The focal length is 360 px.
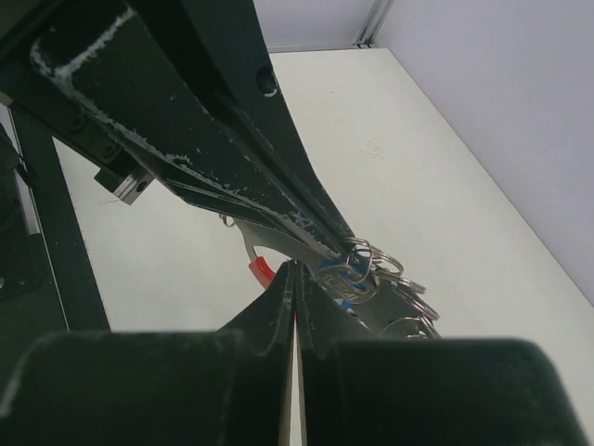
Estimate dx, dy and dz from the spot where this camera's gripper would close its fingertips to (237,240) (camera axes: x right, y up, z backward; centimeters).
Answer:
(-7.8, 0.1, -32.1)

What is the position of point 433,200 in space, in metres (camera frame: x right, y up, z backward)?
(0.235, 0.047, -0.626)

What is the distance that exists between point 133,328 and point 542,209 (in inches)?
26.81

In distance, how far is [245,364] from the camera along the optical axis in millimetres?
39

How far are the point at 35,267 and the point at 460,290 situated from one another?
55.0cm

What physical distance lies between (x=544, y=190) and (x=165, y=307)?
2.112 feet

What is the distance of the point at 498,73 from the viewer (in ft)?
2.11

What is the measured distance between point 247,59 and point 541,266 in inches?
27.30

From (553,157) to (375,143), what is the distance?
0.30 metres

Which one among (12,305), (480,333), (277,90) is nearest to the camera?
(277,90)

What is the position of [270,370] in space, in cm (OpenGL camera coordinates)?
(-0.3, -1.8, -4.5)

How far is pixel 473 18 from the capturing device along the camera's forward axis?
652 mm

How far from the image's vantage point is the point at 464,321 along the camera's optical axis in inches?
20.39

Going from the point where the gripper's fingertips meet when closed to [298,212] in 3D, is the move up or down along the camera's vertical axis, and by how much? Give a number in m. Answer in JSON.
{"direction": "up", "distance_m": 0.023}

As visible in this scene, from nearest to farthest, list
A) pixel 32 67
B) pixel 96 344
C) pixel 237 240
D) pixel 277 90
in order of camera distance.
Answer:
pixel 96 344
pixel 32 67
pixel 277 90
pixel 237 240

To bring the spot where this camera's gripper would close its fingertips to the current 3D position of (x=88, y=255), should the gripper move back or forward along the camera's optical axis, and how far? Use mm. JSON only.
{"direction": "forward", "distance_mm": 254}

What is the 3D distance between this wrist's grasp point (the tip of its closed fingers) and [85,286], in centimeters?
33.2

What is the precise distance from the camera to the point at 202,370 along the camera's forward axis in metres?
0.03

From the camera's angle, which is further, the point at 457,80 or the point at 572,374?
the point at 457,80

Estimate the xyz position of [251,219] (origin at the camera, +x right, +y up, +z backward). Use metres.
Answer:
(-0.020, 0.003, -0.152)

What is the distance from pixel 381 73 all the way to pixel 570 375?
25.24 inches

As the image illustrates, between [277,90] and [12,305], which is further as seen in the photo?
[12,305]

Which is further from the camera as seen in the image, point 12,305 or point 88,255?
point 88,255

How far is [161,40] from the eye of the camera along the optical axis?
86mm

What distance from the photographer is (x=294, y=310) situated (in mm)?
97

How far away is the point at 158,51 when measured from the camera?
83 mm

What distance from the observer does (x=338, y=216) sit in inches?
5.76
